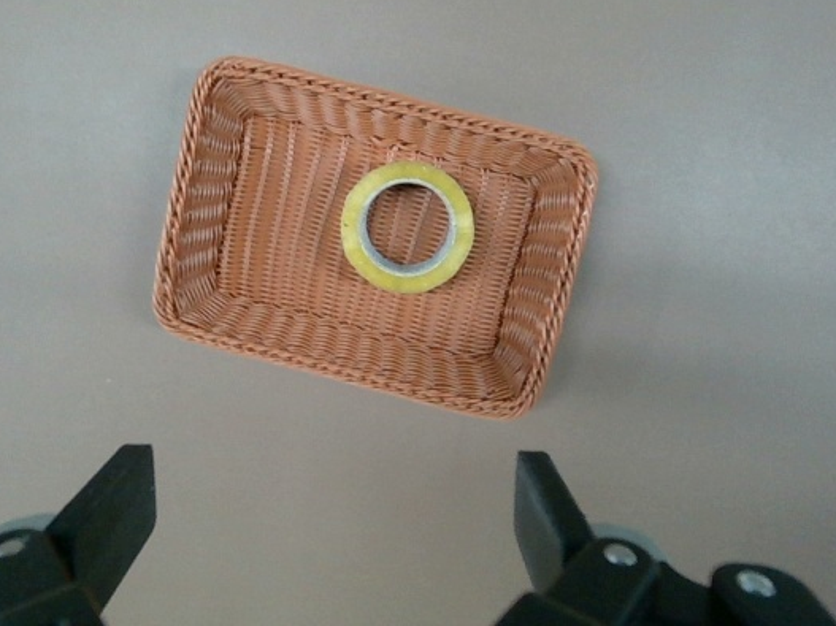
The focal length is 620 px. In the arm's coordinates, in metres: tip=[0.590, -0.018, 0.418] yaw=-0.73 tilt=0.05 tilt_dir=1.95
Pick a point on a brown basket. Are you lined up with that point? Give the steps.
Brown basket: at (259, 281)
Where the gripper would land: (383, 289)
Offset right in the picture ≈ -0.117 m
Offset up in the picture ≈ 0.009 m
Picture right, in the arm's axes = (cos(yaw), sin(yaw)) = (cos(-0.73), sin(-0.73)) = (0.745, -0.667)
Picture up, in the arm's axes = (-sin(yaw), cos(yaw)) = (0.667, 0.745)
Move = offset right × picture right + offset up × picture up = -0.117 × (0.745, -0.667) + 0.009 × (0.667, 0.745) = (-0.081, 0.085) m
Goal = tip + move = (0.590, -0.018) + (-0.081, 0.085) = (0.509, 0.067) m
Distance to move = √((-0.081)² + 0.085²) = 0.117 m
Lined up (within 0.02 m)? 0.117 ≥ 0.02, so no
